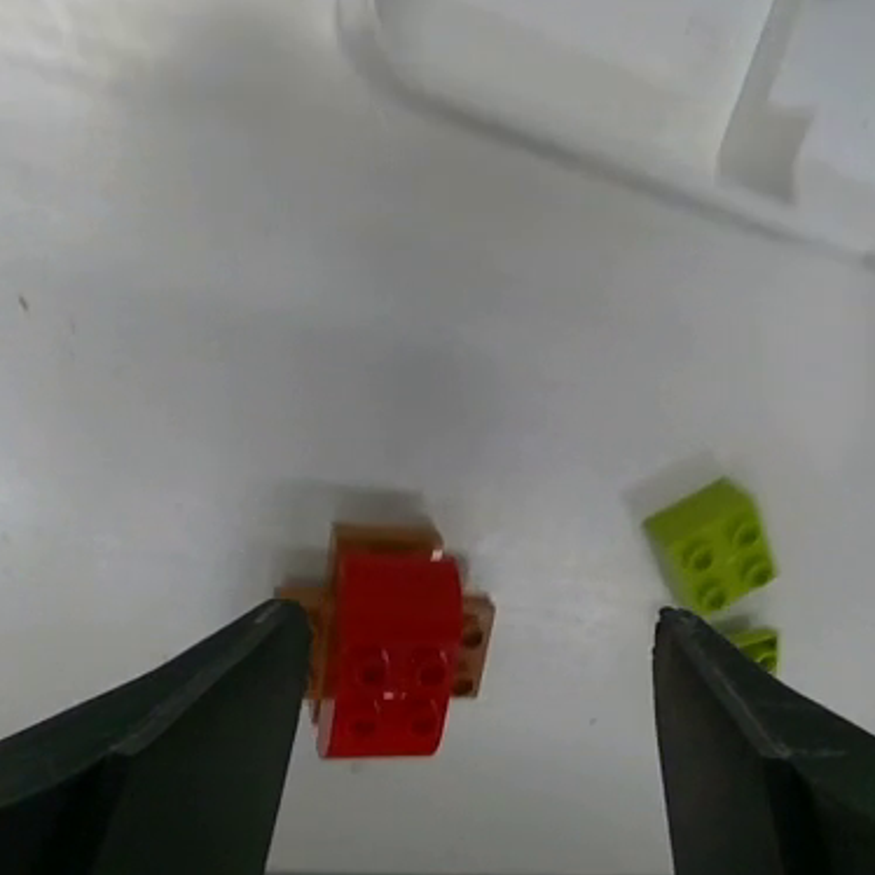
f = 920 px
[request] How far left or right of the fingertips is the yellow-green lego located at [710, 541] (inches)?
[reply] 2.7 inches right
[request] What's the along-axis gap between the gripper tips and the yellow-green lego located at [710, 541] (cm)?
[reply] 9.3 centimetres
